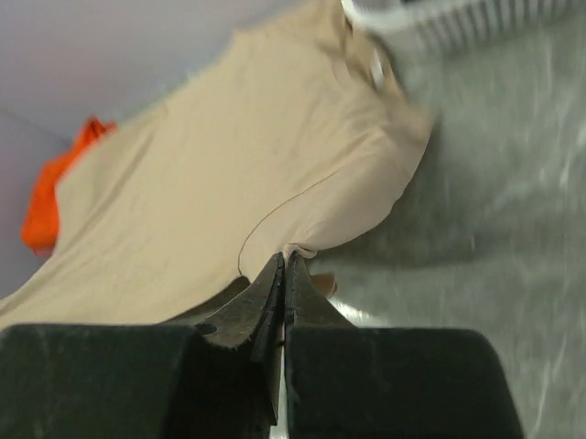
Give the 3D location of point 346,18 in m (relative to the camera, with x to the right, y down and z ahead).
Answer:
(0.064, -0.279, 0.501)

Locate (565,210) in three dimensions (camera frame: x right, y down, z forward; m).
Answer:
(0.221, -0.006, 0.297)

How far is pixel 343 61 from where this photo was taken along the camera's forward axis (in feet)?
1.499

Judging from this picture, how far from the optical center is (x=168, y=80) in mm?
717

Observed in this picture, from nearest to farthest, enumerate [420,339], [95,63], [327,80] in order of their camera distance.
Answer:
[420,339]
[327,80]
[95,63]

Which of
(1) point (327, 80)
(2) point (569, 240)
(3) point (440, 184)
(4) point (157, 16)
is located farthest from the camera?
(4) point (157, 16)

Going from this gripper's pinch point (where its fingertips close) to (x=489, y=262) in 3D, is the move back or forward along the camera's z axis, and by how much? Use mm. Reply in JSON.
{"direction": "forward", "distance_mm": 166}

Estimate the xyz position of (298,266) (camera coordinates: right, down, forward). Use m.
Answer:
(-0.001, 0.017, 0.125)

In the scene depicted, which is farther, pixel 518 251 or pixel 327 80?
pixel 327 80

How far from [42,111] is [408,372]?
101.6 cm

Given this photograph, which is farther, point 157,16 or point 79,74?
point 79,74

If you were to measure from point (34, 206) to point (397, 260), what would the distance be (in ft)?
2.403

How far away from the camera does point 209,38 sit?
2.053 ft

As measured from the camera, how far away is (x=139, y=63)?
0.679m

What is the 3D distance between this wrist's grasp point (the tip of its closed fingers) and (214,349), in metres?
0.107

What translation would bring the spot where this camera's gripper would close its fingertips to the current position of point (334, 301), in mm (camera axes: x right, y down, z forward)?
(42, 70, 233)

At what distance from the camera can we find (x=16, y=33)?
2.023 feet

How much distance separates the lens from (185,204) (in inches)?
20.57

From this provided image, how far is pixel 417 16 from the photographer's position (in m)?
0.335

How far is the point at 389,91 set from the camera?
41.7 centimetres

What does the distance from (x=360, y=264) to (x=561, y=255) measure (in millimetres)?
175

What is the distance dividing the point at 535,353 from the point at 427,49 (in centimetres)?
32.1

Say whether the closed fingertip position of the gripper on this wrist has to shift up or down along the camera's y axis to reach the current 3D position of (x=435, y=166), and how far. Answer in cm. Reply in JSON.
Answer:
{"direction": "up", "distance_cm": 7.1}

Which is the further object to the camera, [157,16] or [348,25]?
[157,16]

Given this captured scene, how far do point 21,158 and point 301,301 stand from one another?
99.2 centimetres

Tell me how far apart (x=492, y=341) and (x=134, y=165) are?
59.2cm

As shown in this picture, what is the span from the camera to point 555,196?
0.997 feet
